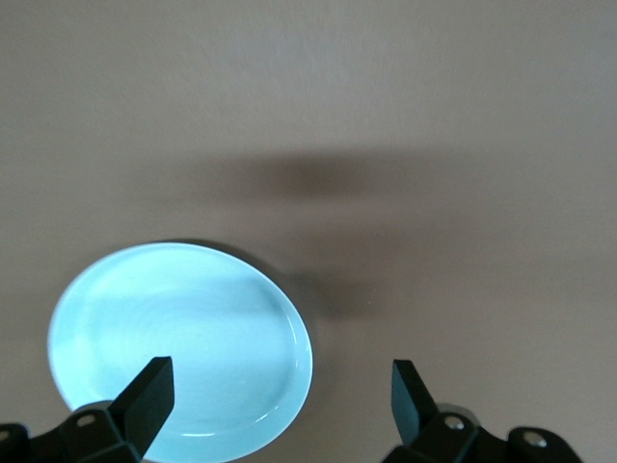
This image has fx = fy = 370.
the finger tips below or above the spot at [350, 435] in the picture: above
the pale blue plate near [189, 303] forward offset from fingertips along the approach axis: 105 millimeters
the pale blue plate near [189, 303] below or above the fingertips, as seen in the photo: above
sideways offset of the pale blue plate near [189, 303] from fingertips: 76 millimeters to the left
